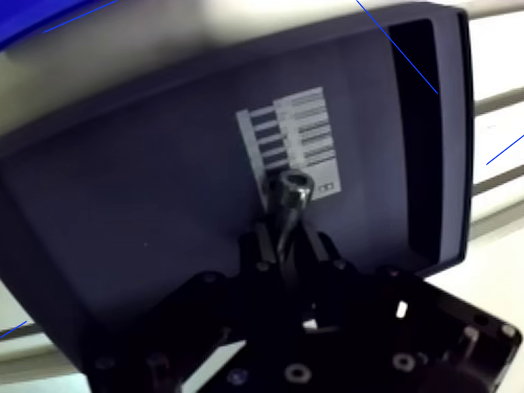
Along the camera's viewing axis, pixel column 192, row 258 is 18 cm out.
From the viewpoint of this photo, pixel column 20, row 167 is 15 cm away.
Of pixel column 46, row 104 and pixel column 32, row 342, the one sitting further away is pixel column 32, row 342.
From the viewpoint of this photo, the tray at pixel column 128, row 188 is 16 cm away.
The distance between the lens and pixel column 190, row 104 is 15 cm.
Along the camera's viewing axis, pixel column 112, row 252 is 18 cm out.
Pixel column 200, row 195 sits 17 cm from the camera.
